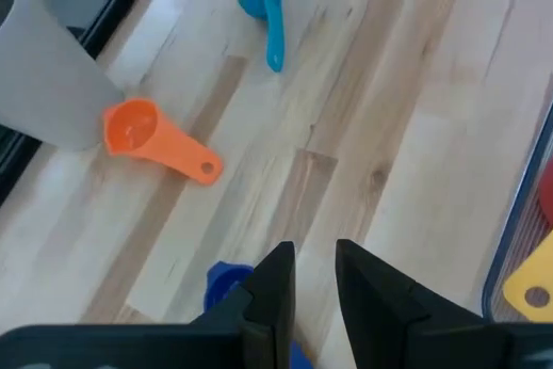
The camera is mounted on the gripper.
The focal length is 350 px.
Laterally, the white plant pot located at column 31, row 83 lies away from the gripper tips by 234 mm to the left.
Laterally, the orange cup lies away from the gripper tips by 158 mm to the left.
Counting only the direction the gripper points, the orange cup is ahead of the jaw tips by 264 mm.
In the camera picture, the jaws need to travel toward the white plant pot by going up.
The forward offset of the white plant pot from the gripper's fingertips along the tool axis is 222 mm.
